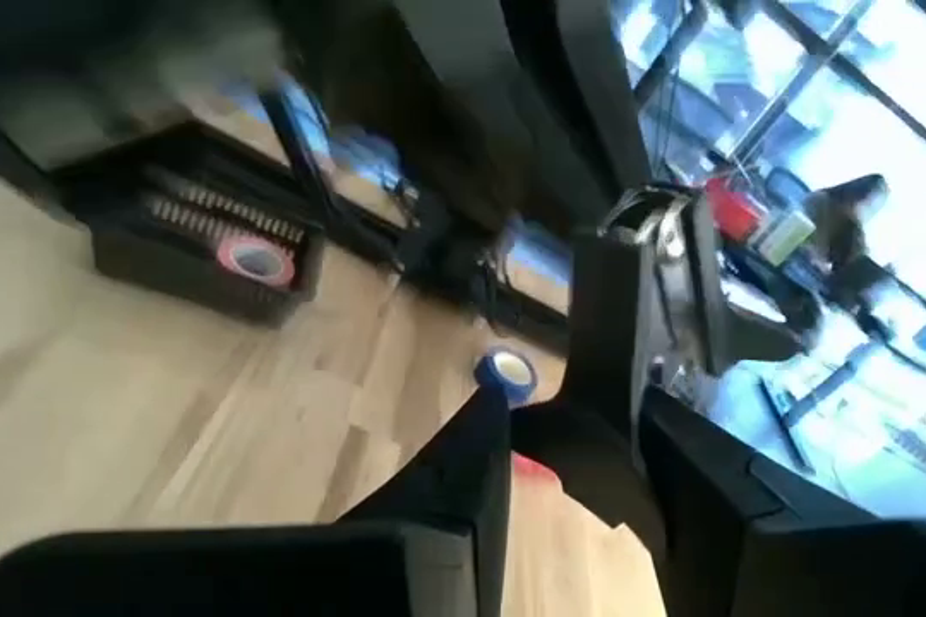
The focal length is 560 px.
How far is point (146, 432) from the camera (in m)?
0.311
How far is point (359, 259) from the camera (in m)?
0.526
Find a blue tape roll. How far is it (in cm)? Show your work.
Location: (505, 369)
Opposite edges: (482, 358), (533, 389)
Size in the image = √((533 − 482)² + (389 − 358)²) = 60 px
Actual size ≈ 5.9 cm
Distance from the camera = focal length × actual size ÷ size in the image = 560 × 5.9 ÷ 60 = 55.1 cm
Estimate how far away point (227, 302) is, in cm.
40.1
